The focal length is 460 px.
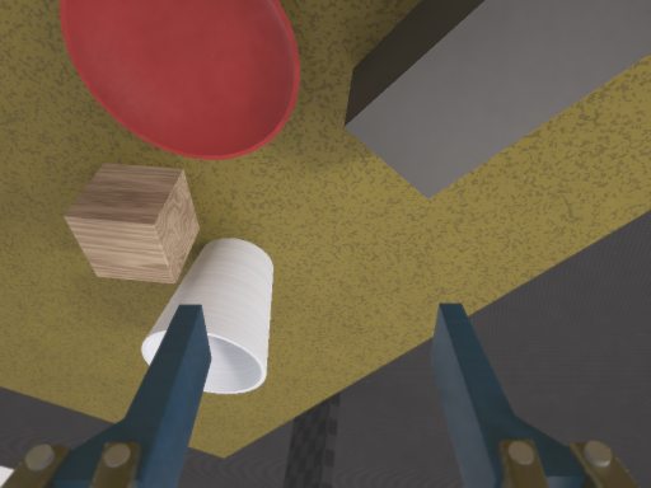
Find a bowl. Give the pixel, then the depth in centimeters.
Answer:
(187, 70), 26.4 centimeters

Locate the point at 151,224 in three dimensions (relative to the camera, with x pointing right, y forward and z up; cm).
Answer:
(-10.7, 28.3, 1.2)

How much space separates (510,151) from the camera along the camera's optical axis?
0.283m

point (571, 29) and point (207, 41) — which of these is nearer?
point (571, 29)

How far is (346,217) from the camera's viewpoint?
339mm

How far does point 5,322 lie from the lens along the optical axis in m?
0.511

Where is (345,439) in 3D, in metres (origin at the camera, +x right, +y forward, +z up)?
(0.101, 2.360, -1.001)

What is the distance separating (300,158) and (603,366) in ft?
5.633

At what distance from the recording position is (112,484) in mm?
84

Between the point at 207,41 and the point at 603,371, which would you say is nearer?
the point at 207,41

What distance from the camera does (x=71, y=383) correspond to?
2.005ft

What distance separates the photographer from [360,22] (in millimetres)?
238

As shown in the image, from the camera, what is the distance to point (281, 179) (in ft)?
1.048

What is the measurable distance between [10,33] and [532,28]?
277 mm

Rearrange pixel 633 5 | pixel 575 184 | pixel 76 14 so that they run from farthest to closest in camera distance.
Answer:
pixel 575 184 → pixel 76 14 → pixel 633 5

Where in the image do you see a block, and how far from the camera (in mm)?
(485, 78), 191 mm

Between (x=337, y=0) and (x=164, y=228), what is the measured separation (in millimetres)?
171

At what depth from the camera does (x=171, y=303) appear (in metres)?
0.326

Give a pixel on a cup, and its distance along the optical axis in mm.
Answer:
(228, 313), 311 mm

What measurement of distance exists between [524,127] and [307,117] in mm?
129
